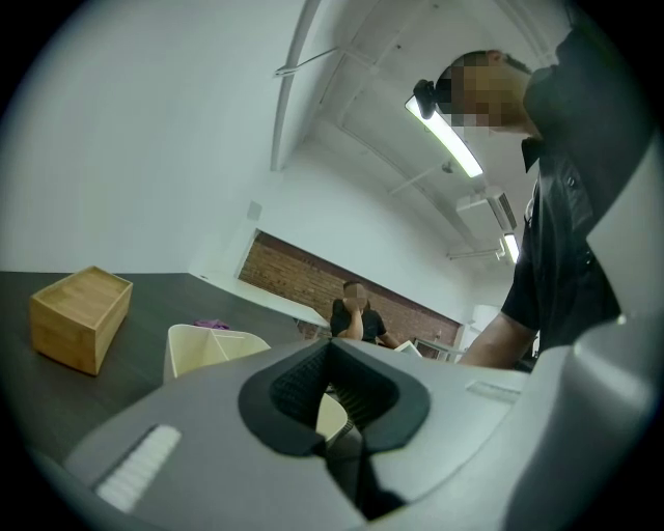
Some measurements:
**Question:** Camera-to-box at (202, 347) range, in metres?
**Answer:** roughly 0.18 meters

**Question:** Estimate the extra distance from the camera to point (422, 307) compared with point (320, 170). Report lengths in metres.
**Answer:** roughly 0.90 meters

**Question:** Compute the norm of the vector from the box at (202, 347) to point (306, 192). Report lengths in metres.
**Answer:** roughly 2.18 meters

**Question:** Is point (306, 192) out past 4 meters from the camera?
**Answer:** nope

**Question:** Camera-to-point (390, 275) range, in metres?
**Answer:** roughly 2.52 meters

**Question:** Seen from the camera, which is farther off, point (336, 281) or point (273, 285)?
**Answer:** point (336, 281)

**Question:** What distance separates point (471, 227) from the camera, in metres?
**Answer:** roughly 2.07 meters

